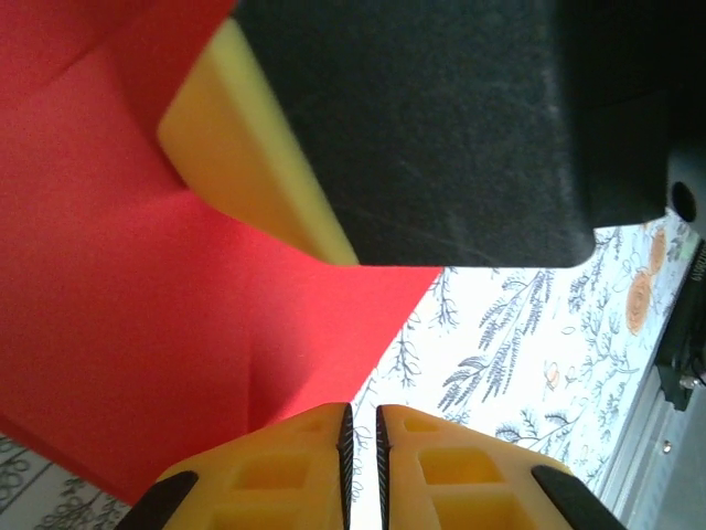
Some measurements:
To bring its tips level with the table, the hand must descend 0.020 meters.
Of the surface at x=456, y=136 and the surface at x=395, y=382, the surface at x=395, y=382 is lower.
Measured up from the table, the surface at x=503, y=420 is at 0.000 meters.
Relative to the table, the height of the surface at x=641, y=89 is 0.068 meters.
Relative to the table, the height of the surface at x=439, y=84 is 0.056 meters.
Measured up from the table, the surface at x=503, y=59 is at 0.061 meters.
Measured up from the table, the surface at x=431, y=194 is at 0.051 meters.
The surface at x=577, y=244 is 0.062 meters above the table.
